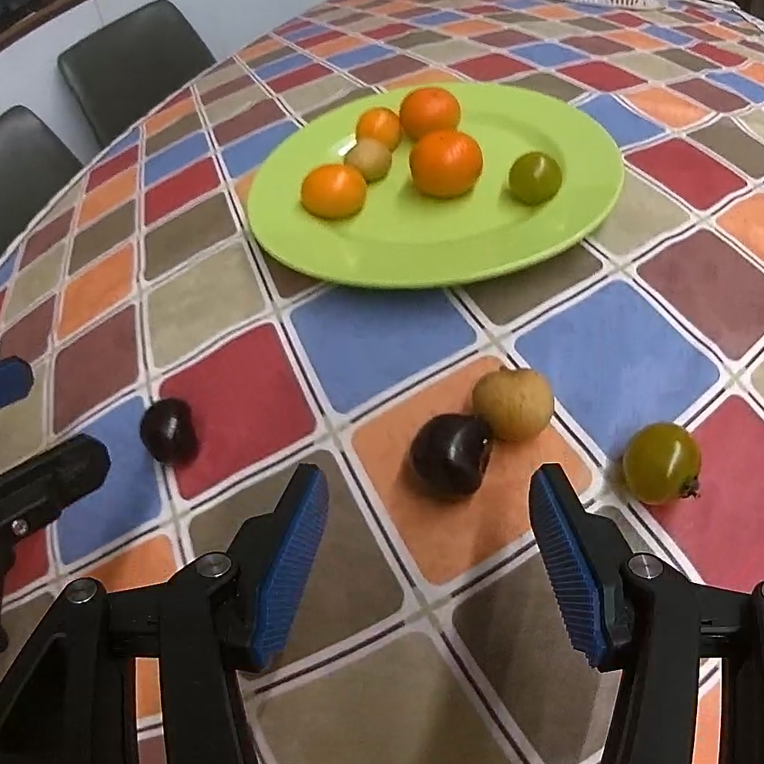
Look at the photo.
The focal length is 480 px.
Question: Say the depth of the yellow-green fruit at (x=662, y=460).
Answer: Approximately 0.135m.

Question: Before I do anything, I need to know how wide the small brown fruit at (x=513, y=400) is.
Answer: Approximately 0.028m.

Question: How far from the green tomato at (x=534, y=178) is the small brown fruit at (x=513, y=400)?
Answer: Approximately 0.130m.

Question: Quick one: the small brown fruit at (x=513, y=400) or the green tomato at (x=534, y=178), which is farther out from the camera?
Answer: The green tomato.

